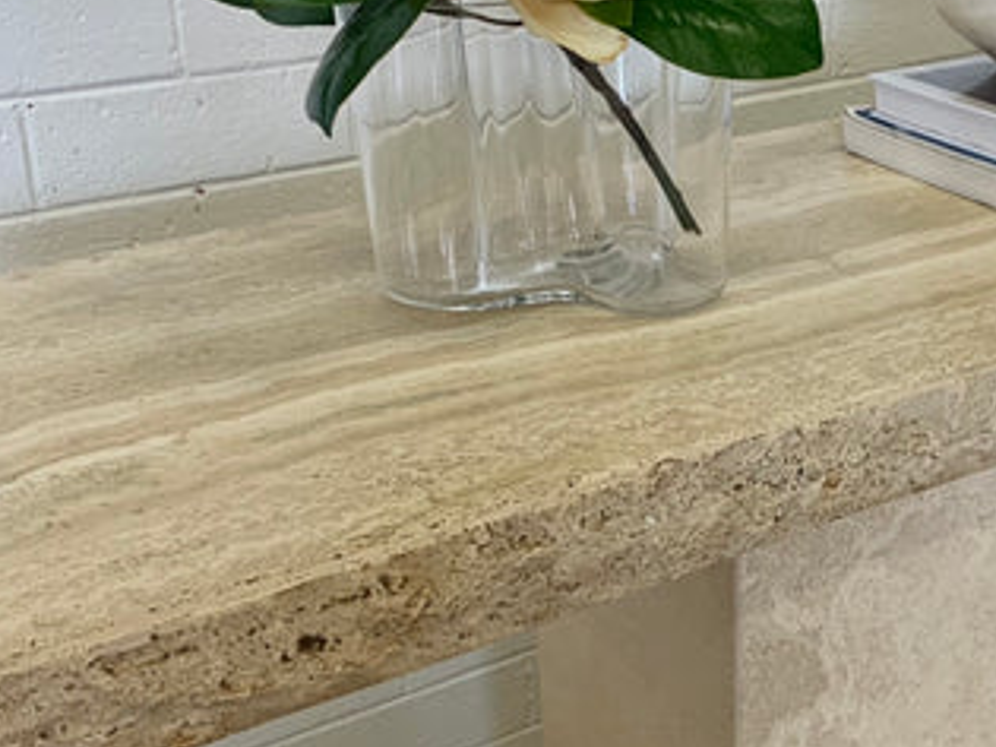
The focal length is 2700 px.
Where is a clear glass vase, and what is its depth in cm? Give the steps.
Location: (539, 175)
Edges: (358, 137), (725, 216)
Size in the image = √((725 - 358)² + (216 - 137)²) = 375 px
True size ≈ 20.4 cm
Distance from the camera = focal length × true size / size in the image = 2700 × 20.4 / 375 = 146.9 cm
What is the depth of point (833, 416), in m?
1.333
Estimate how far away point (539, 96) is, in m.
1.458
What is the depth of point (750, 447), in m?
1.312
